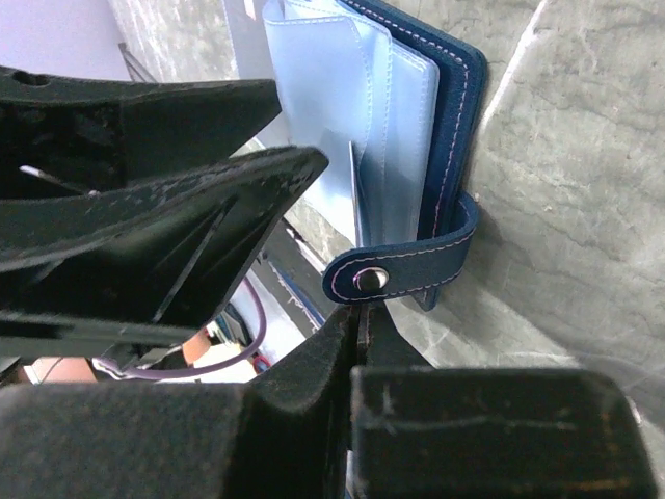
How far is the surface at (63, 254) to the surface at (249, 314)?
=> 54.5 centimeters.
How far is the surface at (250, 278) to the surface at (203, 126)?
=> 33.1 centimeters.
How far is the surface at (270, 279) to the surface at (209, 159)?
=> 22.6 centimeters.
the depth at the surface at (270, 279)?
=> 40.5 centimeters.
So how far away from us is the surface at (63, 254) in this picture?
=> 11.6 centimeters.
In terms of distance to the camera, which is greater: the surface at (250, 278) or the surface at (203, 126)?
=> The surface at (250, 278).
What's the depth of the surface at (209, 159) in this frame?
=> 18.7 centimeters.
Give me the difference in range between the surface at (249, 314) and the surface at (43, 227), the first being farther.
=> 53.4 centimeters.
